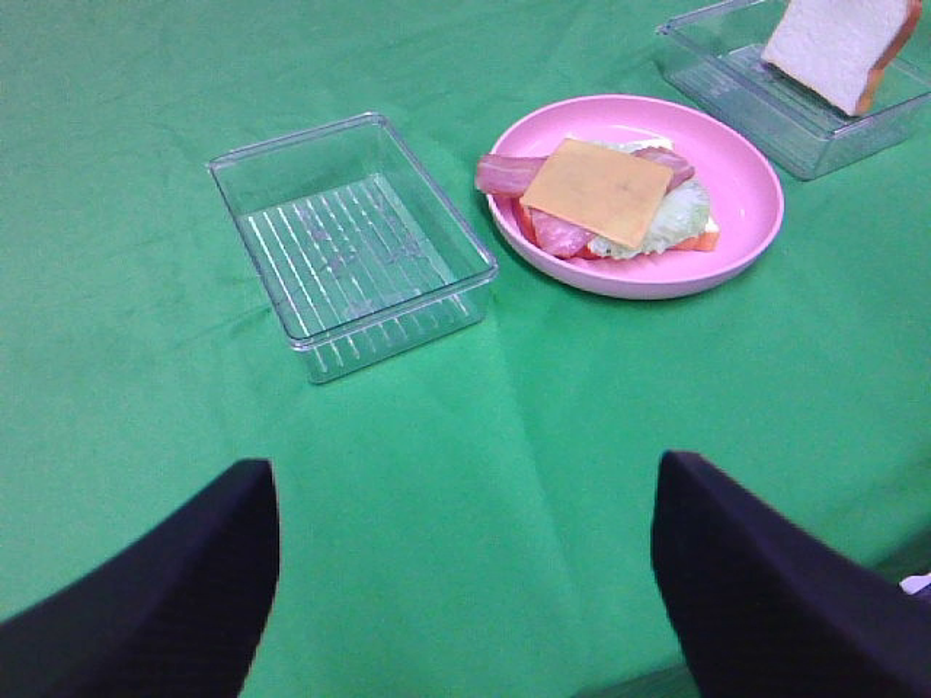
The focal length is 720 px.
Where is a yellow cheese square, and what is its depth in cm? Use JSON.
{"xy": [589, 185], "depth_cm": 49.4}
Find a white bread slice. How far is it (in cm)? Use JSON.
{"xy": [832, 44], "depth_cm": 60.7}
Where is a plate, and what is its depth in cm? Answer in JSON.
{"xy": [742, 182], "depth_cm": 53.8}
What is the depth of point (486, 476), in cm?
39.5
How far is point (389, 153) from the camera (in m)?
0.538
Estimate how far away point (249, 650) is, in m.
0.107
